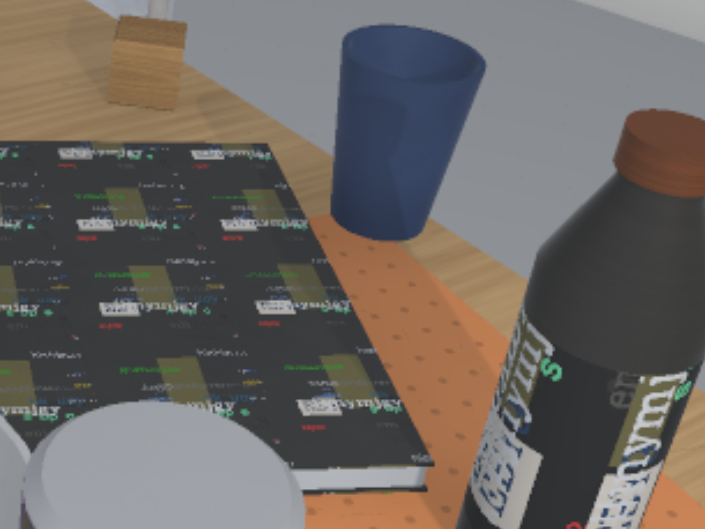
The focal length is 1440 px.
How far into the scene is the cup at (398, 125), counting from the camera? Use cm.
64.9 centimetres
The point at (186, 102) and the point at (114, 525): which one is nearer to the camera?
The point at (114, 525)
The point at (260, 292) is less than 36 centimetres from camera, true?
No
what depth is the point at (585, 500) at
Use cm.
47.5 centimetres
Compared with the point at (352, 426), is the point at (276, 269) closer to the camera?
No
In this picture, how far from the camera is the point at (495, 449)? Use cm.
48.7 centimetres
